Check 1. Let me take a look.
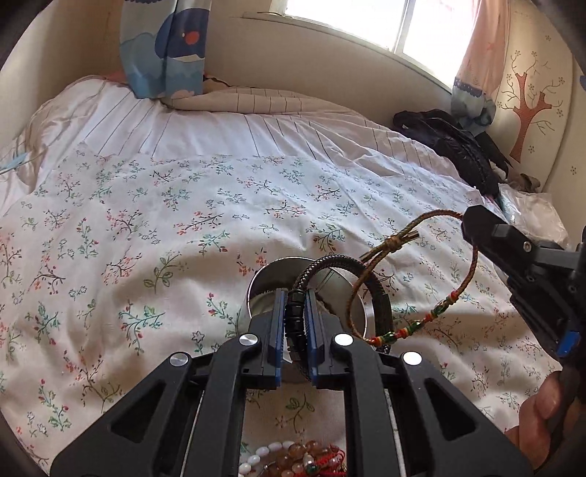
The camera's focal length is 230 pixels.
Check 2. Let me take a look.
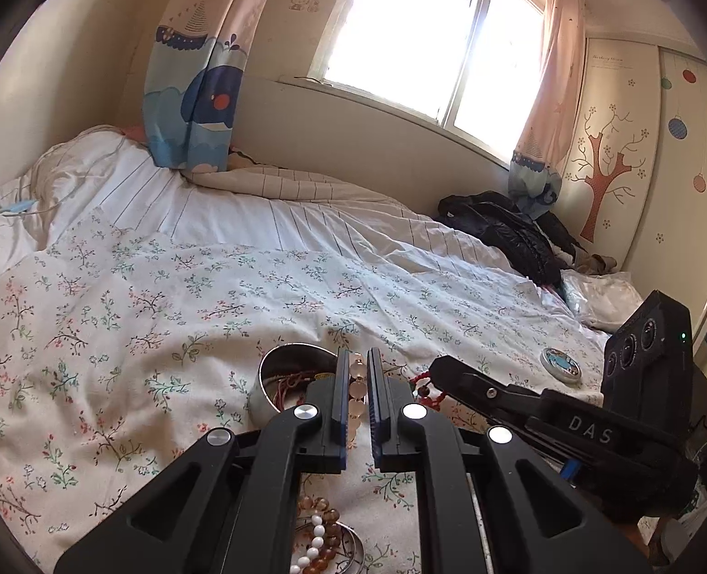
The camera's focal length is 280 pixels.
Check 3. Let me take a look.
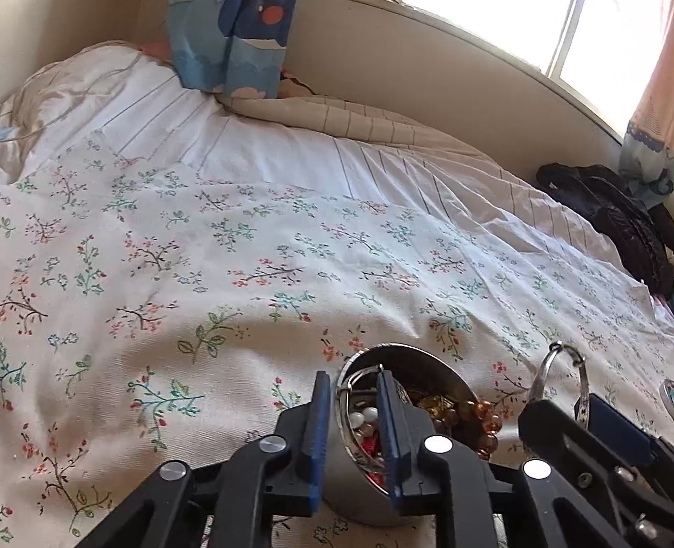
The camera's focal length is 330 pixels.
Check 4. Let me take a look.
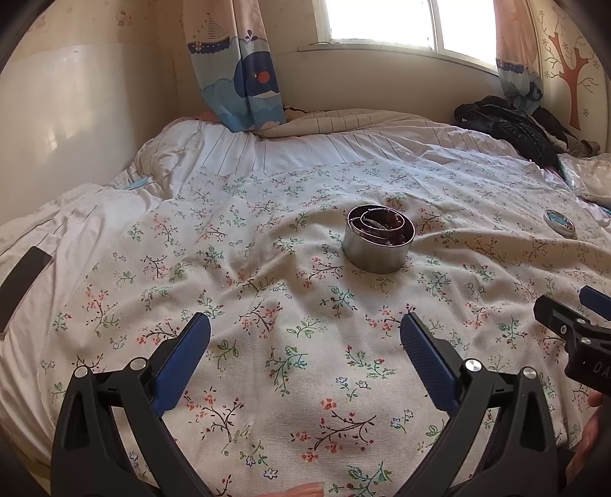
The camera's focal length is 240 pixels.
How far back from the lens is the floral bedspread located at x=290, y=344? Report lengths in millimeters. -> 204 mm
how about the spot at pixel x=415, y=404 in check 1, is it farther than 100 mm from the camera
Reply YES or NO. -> NO
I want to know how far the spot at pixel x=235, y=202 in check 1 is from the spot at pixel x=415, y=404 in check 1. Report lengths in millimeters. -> 298 mm
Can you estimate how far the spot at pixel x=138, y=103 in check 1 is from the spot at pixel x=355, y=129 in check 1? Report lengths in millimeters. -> 705 mm
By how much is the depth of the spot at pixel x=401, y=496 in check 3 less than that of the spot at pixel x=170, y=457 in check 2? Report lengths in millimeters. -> 93 mm
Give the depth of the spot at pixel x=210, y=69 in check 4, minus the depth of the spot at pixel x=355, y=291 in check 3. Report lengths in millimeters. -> 444 mm
